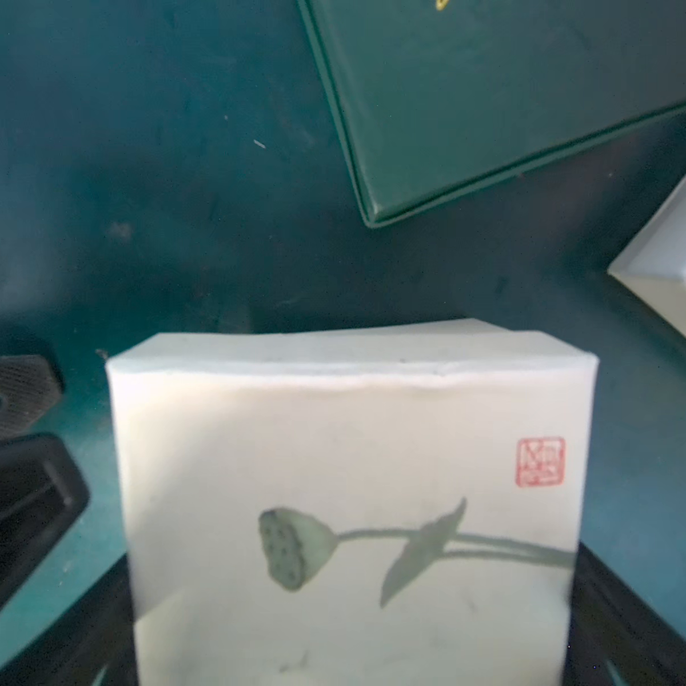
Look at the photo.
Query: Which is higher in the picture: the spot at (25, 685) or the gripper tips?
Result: In the picture, the gripper tips appear higher than the spot at (25, 685).
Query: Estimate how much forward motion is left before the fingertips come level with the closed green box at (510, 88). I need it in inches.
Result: Still 1.2 in.
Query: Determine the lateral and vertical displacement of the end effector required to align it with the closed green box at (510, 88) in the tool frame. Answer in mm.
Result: To line the gripper up with the closed green box at (510, 88) in its own frame, it should move 34 mm right and 94 mm up.
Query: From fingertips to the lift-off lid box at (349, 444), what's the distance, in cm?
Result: Approximately 3.9 cm.
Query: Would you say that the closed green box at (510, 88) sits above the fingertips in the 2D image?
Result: Yes.
